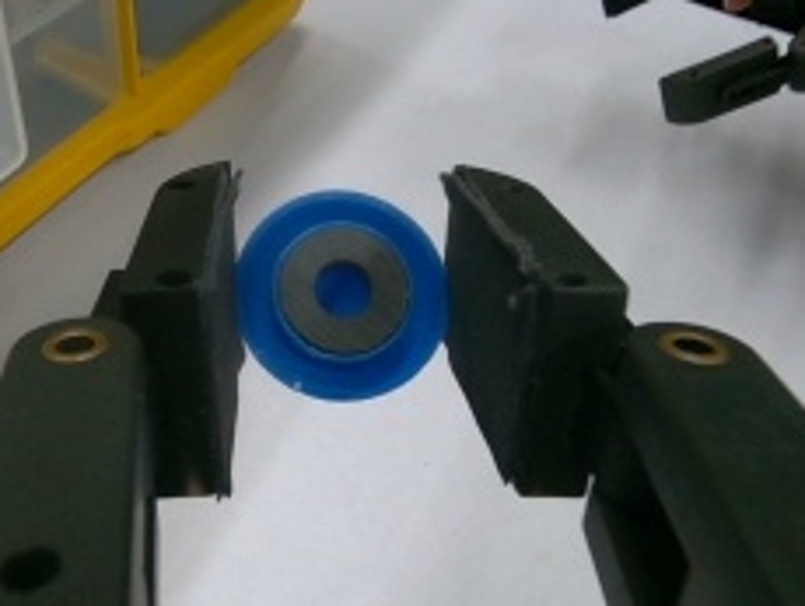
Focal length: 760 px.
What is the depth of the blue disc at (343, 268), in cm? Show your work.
True span: about 2.7 cm
Edge pixels: (343, 190), (343, 397)
Span in the image = 397 - 190 = 207 px
Depth = focal length * true span / span in the image = 760 * 2.7 / 207 = 9.9 cm
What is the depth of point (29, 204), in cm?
30.4
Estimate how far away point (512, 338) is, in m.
0.088
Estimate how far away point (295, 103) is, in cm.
39.2
